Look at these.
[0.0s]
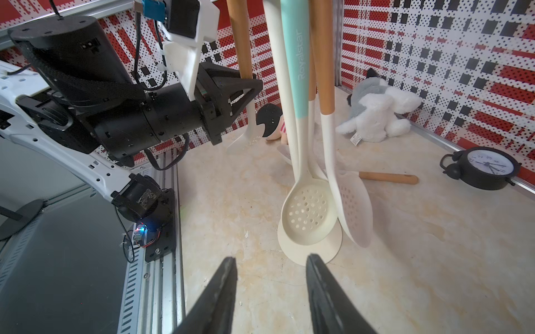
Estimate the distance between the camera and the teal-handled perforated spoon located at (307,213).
30.7 cm.
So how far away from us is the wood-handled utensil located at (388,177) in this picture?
45.7 cm.
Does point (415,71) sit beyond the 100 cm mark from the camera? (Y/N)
N.
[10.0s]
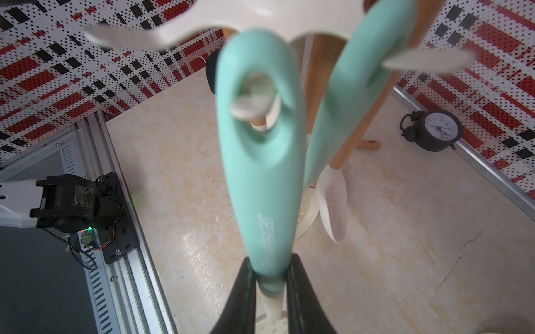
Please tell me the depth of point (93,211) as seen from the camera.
37.0 cm.
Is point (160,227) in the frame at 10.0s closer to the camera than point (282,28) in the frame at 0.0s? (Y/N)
N.
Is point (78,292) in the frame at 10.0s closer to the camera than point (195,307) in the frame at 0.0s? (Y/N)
N.
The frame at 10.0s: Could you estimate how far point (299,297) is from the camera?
6.1 cm.
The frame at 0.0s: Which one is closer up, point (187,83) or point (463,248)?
Point (187,83).
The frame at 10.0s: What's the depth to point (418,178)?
43.1 cm.
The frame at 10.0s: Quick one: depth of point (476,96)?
41.6 cm.
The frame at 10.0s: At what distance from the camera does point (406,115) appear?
48.1 cm.
